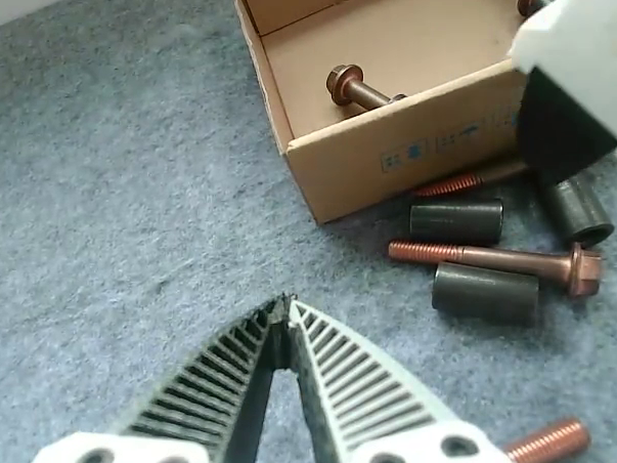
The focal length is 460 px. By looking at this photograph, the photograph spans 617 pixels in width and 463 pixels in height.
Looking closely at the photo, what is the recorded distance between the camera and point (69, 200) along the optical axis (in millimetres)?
271

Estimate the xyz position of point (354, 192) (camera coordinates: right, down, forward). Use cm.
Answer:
(1.9, -1.7, 19.3)

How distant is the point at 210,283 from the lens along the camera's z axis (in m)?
0.213

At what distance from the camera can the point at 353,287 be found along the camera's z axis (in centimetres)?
19.1

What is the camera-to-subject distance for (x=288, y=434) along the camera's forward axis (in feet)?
0.559

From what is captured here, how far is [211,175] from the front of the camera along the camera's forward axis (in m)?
0.247

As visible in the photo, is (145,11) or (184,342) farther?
(145,11)

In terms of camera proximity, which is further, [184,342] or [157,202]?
[157,202]

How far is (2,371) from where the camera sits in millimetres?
225

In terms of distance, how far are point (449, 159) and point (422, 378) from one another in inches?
3.45

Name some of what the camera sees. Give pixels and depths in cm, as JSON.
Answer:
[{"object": "bolt", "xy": [545, 442], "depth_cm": 14.1}]

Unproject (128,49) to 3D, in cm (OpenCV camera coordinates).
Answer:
(-12.7, -12.8, 33.0)

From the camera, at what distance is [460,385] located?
0.529 feet

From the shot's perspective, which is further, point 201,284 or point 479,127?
point 201,284

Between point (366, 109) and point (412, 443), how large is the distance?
17.7 cm

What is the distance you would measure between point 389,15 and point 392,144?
127 millimetres

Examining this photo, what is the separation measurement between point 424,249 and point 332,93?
0.096 meters

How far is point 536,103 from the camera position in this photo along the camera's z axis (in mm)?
99
